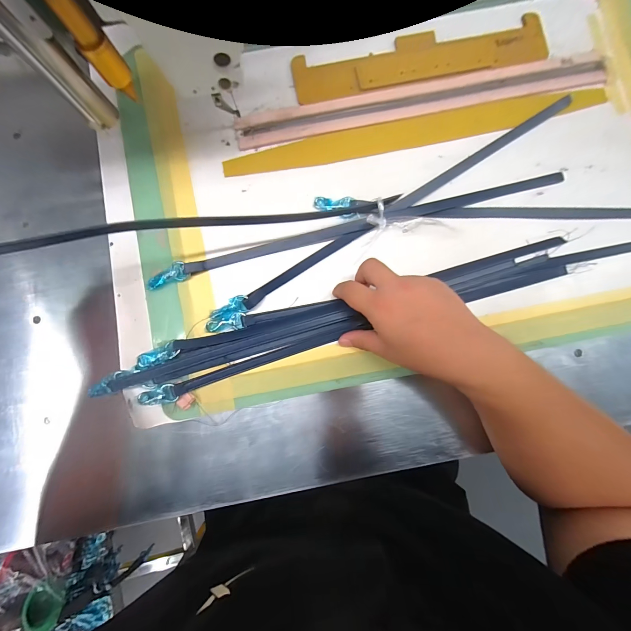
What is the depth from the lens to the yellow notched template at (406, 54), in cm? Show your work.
Opposite edges: (293, 81), (543, 35)
Physical span across the view: about 32.4 cm
Span in the image = sqrt((543 - 293)^2 + (81 - 35)^2) = 254 px
Focal length: about 280 px
Distance = focal length * physical span / span in the image = 280 * 32.4 / 254 = 35.7 cm
